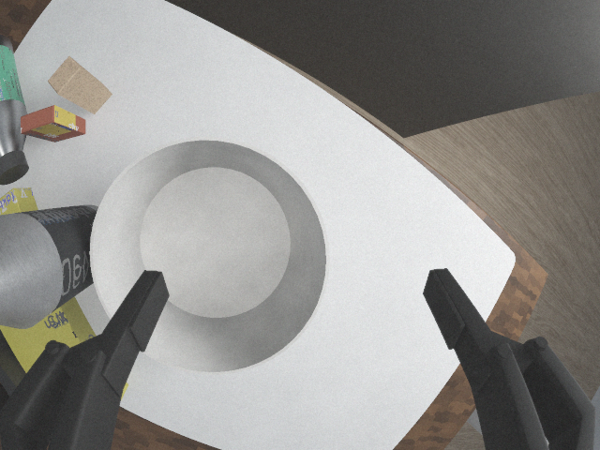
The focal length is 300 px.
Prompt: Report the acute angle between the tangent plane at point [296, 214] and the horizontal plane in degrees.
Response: About 81°.

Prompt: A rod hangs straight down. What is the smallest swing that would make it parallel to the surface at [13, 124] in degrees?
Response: About 18°.

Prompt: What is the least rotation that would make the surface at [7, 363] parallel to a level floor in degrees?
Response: About 90°.

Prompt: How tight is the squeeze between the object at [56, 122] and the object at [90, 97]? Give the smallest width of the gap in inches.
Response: About 0.3 in.

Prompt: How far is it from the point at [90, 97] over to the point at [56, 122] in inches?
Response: About 1.4 in.

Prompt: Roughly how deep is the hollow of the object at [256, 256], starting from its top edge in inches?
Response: About 2.6 in.

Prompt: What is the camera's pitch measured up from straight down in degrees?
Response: About 13°.

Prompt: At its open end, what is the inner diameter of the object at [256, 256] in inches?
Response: About 5.4 in.

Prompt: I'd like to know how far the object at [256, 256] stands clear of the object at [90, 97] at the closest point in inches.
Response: About 3.0 in.

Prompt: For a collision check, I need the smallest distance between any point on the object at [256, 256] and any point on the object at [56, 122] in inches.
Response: About 2.9 in.

